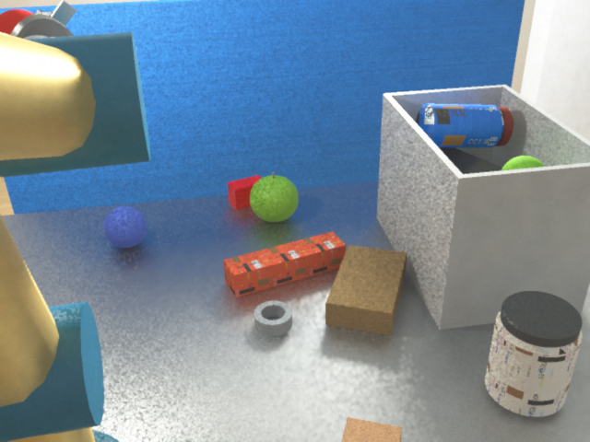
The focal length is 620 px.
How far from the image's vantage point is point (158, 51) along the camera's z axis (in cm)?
111.0

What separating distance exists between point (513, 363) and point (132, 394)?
42.8cm

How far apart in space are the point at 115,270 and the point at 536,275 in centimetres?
60.0

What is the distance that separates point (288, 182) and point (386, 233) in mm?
183

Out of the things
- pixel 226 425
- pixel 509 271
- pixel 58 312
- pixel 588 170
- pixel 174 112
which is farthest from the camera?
pixel 174 112

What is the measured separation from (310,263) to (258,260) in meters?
0.077

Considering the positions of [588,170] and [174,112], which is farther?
[174,112]

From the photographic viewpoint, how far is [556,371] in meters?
0.637

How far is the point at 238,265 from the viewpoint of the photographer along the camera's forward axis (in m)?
0.874

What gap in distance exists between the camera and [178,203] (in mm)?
1120

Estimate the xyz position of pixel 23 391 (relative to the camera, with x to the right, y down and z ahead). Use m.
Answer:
(-0.198, 0.125, 0.451)

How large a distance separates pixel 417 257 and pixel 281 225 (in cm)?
26.8

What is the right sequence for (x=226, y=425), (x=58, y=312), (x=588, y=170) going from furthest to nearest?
(x=588, y=170) > (x=226, y=425) > (x=58, y=312)

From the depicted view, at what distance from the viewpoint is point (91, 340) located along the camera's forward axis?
524 millimetres

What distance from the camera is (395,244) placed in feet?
3.178

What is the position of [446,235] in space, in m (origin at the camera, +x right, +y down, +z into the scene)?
(0.184, 0.017, 0.748)

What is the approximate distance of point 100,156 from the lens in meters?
0.466

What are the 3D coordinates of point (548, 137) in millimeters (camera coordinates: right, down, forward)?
(351, -115, 854)

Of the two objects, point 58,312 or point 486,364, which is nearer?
point 58,312

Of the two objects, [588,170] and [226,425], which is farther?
[588,170]

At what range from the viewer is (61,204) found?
1.228 metres

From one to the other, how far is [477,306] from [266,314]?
0.903 feet

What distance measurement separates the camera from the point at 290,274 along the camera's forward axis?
2.943 ft
